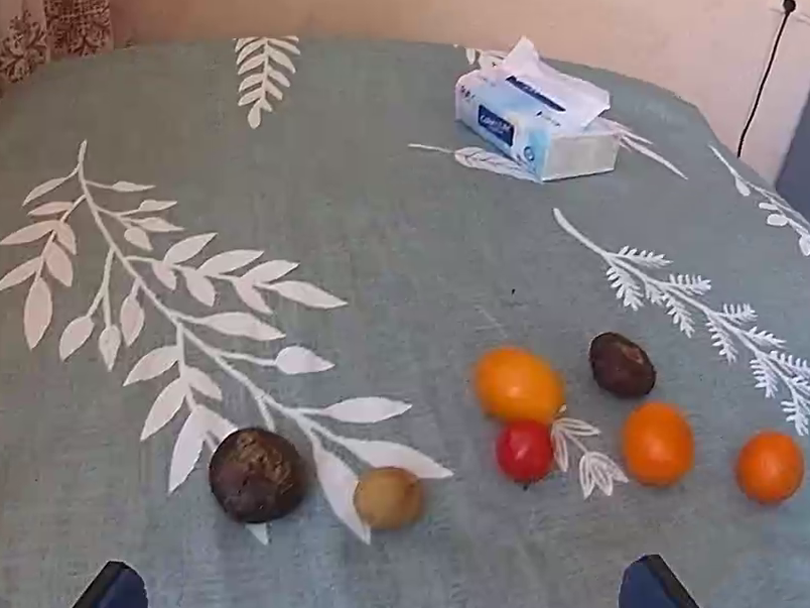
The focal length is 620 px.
**Question:** Which one could be packed into the other's tight-fitting case, the brown fruit located at column 257, row 474 or the tissue box located at column 537, row 114?
**Answer:** The brown fruit

**Question:** Putting the red tomato located at column 526, row 456 and the brown fruit located at column 257, row 474 in a lunchbox without changing their sideways order in the image, on which side does the brown fruit located at column 257, row 474 end up: left or right?
**Answer:** Left

**Question:** Someone meant to say 'the left one' of the red tomato located at column 526, row 456 and the brown fruit located at column 257, row 474, as the camera sees them, but said 'the right one' by mistake. Which did they intend, the red tomato located at column 526, row 456 or the brown fruit located at column 257, row 474?
**Answer:** The brown fruit

